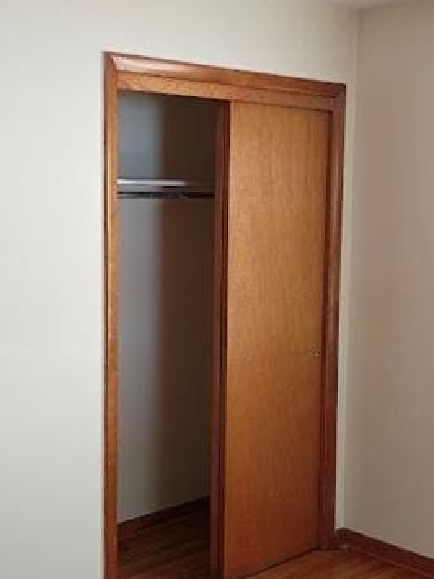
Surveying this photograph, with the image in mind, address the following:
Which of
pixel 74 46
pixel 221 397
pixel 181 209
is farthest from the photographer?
pixel 181 209

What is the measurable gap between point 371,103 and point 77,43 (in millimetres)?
1575

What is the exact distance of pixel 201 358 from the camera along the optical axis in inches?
189

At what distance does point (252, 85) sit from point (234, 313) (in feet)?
3.11

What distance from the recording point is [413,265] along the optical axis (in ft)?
13.4

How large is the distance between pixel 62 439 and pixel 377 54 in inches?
88.2

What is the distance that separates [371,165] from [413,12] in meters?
0.69

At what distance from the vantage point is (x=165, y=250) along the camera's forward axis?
178 inches

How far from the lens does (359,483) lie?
4.40 m

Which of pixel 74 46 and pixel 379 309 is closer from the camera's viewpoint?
pixel 74 46

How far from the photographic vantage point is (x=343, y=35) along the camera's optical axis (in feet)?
13.8

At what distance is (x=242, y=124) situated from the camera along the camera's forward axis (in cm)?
380

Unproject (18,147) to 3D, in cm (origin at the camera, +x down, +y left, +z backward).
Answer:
(-47, 66, -304)

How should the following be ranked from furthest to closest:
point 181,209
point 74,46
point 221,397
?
point 181,209
point 221,397
point 74,46

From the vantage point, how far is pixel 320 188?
13.7ft

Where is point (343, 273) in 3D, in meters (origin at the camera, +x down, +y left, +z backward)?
(-0.08, -0.59, -4.33)

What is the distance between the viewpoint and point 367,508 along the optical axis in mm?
4366

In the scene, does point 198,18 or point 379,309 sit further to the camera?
point 379,309

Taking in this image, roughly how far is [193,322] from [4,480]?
5.93 feet

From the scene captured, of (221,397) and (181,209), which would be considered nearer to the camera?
(221,397)

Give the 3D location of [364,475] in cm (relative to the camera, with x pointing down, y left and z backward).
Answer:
(88, -70, -438)

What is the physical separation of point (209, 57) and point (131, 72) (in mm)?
406

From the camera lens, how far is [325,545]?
440cm
